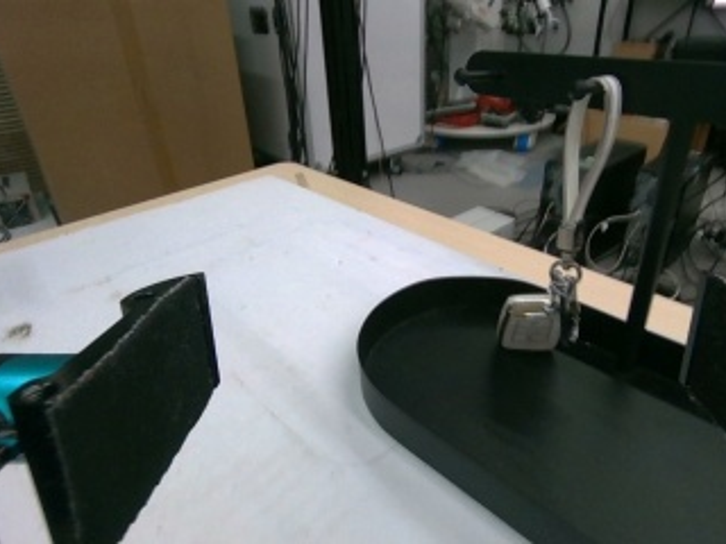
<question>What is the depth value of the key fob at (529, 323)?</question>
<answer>318 mm</answer>
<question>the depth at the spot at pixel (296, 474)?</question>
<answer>269 mm</answer>
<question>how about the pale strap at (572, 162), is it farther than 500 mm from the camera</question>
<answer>no</answer>
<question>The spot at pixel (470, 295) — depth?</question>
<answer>376 mm</answer>
